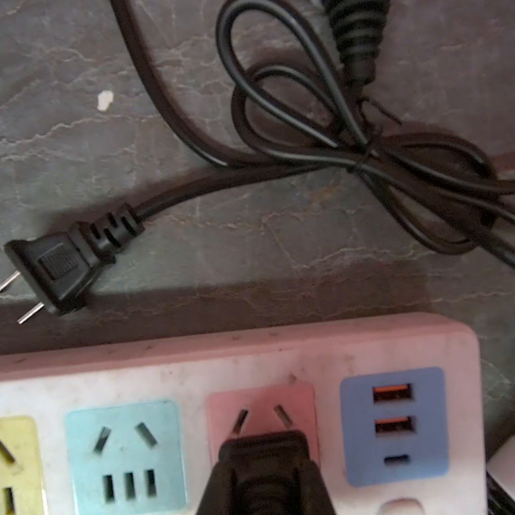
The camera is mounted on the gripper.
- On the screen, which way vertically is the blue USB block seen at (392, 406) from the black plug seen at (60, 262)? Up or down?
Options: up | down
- down
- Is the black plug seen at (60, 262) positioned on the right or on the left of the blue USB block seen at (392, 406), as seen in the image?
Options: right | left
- left
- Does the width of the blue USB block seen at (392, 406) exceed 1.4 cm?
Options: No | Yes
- Yes
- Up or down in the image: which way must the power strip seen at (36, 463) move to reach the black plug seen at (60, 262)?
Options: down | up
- up
